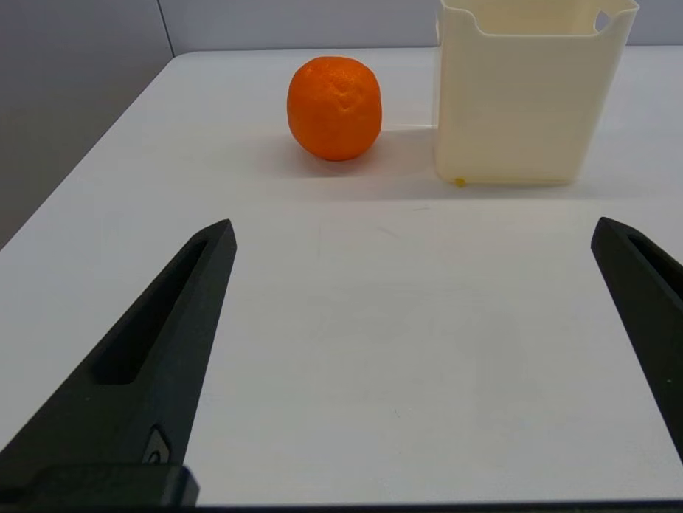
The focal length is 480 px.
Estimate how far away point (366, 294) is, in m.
0.274
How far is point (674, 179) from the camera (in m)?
0.361
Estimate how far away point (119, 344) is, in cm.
8.0
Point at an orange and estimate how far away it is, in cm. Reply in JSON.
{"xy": [335, 108], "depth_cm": 34.1}
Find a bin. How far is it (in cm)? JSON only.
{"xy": [518, 106], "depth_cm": 31.5}
